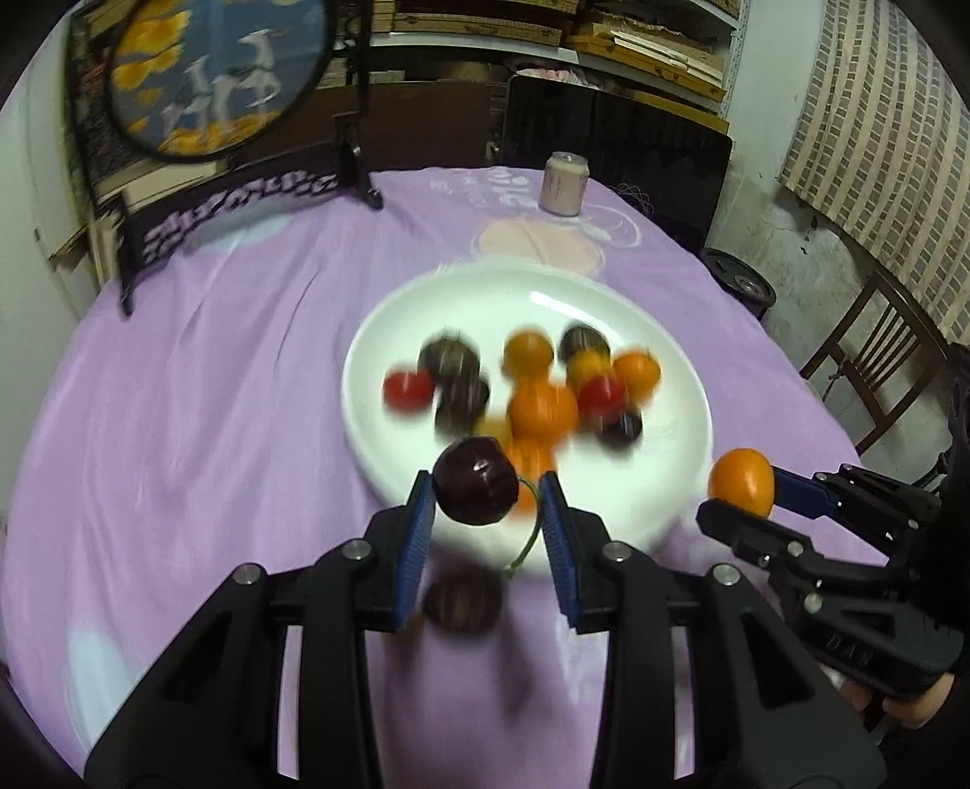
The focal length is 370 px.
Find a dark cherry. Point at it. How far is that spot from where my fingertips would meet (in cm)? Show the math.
Where the fingertips would meet: pixel (484, 483), depth ~ 13.1 cm
Dark cherry: pixel (473, 477), depth ~ 10.9 cm
Forward = object depth - fingertip depth = 10.9 - 13.1 = -2.2 cm
Right of the fingertips ~ -0.3 cm
Down from the fingertips ~ -0.7 cm
Total distance = sqrt(forward**2 + right**2 + down**2) = sqrt((-2.2)**2 + (-0.3)**2 + (-0.7)**2) = 2.3 cm
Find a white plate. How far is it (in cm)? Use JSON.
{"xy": [638, 491], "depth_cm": 21.9}
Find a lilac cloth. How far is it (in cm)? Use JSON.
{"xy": [187, 450], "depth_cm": 19.7}
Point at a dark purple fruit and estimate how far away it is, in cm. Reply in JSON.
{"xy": [618, 434], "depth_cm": 22.7}
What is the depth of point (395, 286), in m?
0.342
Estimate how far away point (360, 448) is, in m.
0.188
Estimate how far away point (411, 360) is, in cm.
26.7
